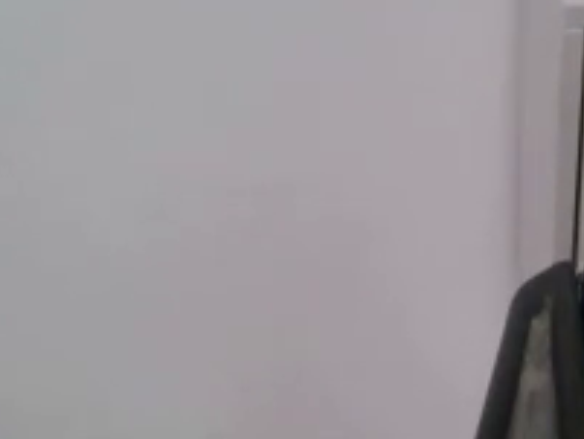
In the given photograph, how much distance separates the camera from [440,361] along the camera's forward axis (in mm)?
801

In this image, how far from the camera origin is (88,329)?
826 millimetres

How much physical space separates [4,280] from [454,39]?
40.8cm

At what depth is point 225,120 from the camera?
708 mm

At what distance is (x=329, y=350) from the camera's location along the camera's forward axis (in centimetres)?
80.7

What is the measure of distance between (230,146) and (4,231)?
0.637ft

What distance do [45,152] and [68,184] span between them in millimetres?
28

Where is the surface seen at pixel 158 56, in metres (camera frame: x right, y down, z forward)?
(-0.086, -0.108, 0.690)

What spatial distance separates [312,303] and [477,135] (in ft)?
0.661

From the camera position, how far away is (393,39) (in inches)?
25.83

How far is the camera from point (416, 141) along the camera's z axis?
69.1 cm

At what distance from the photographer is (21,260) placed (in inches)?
31.31

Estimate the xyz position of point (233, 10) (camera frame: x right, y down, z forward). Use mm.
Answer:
(-34, -137, 666)

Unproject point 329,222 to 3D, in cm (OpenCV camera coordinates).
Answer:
(3.1, 0.2, 73.9)

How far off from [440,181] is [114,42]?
0.241 meters

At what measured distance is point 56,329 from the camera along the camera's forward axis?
2.724ft

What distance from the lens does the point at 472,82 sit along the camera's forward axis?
66.2 cm
